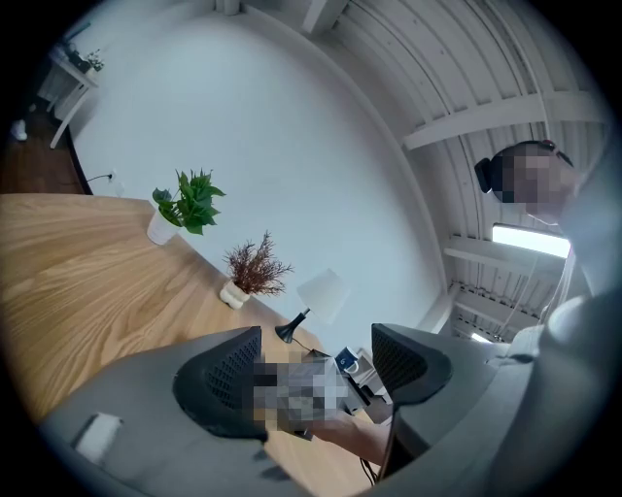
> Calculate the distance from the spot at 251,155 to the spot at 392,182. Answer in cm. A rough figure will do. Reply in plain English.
Measured in 3D, the distance from the spot at 251,155 to the spot at 392,182 is 139 cm.
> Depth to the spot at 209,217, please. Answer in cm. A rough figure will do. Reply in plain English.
Along the camera's viewing axis, the spot at 209,217 is 46 cm out.
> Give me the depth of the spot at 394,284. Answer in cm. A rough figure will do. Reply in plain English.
From where the picture was taken, the spot at 394,284 is about 162 cm away.
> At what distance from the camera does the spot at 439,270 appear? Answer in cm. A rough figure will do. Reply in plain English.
Looking through the camera, the spot at 439,270 is about 200 cm away.
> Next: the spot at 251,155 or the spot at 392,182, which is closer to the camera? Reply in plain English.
In the comparison between the spot at 251,155 and the spot at 392,182, the closer to the camera is the spot at 251,155.
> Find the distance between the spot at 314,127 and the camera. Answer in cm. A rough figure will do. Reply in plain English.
The camera depth at the spot at 314,127 is 104 cm.
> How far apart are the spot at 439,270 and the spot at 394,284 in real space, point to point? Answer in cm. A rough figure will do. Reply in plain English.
As the crow flies, the spot at 439,270 to the spot at 394,284 is 121 cm.
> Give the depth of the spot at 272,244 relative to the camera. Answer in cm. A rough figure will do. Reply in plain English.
Relative to the camera, the spot at 272,244 sits at a depth of 109 cm.
